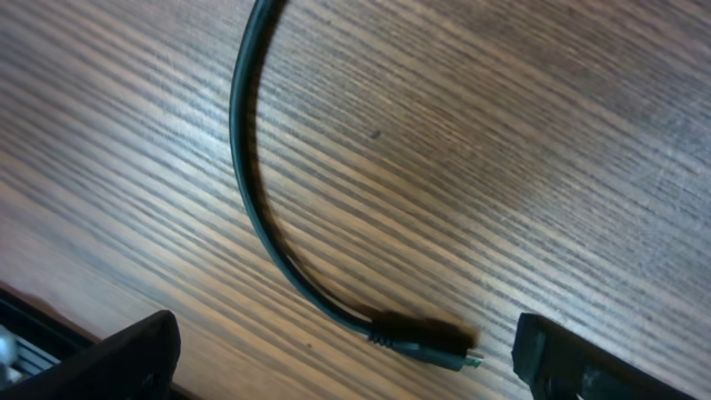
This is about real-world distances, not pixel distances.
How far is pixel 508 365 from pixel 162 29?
0.176m

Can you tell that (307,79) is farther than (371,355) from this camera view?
No

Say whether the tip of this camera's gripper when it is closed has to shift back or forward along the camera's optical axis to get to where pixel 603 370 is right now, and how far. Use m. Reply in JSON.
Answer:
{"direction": "back", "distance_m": 0.029}

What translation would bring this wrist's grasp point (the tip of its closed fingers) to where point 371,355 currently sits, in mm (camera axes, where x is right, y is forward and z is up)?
(9, 68, -36)

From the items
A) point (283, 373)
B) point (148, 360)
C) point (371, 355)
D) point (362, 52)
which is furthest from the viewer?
point (283, 373)

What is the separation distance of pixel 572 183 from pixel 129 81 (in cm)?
15.4

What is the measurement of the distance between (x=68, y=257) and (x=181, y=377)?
0.101m

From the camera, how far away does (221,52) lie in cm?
11.6

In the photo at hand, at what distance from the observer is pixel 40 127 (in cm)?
15.9

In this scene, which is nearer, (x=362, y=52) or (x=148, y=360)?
(x=148, y=360)

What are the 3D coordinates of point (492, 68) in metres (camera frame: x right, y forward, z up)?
(0.037, 0.095, 0.035)

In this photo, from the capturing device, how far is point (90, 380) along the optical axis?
64 millimetres

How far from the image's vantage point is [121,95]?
137mm

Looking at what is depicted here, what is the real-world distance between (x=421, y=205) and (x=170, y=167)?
102 millimetres

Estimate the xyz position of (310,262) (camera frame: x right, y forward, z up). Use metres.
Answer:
(-0.017, 0.148, -0.026)

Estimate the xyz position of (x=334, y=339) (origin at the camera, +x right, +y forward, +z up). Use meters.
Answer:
(-0.008, 0.166, -0.065)

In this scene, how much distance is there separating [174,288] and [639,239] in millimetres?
196

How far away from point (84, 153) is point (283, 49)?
0.112 metres

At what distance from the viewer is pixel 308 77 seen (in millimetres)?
111

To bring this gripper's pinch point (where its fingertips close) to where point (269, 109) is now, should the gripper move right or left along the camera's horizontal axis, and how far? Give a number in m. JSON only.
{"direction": "left", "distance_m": 0.027}

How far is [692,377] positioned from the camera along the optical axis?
0.391 ft

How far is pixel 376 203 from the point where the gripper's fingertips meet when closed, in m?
0.046

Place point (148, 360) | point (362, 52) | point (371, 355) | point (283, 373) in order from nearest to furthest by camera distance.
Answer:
point (148, 360), point (362, 52), point (371, 355), point (283, 373)

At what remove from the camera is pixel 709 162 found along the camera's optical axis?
90mm

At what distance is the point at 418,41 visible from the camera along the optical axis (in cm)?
9.8

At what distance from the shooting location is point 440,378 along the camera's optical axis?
156 mm
